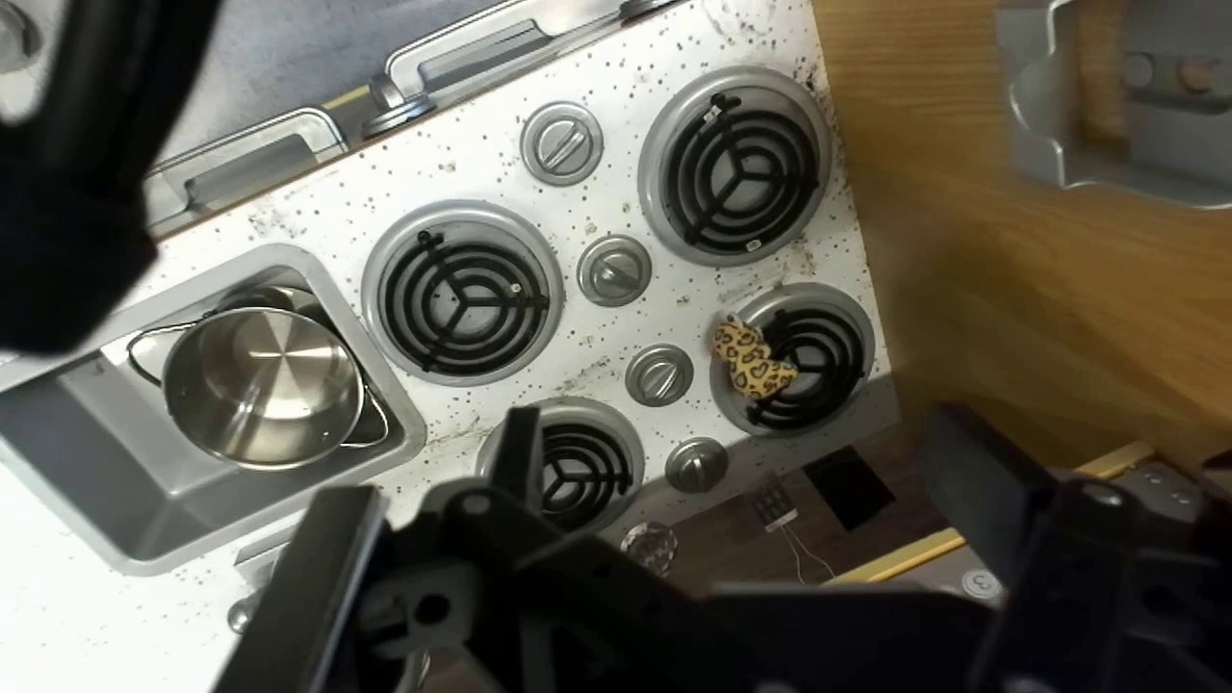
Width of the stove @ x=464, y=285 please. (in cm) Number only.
13.1
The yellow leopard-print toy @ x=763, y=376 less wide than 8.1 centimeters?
Yes
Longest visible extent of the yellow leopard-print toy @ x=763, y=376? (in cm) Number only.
6.1
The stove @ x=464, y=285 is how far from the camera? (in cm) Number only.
47.3
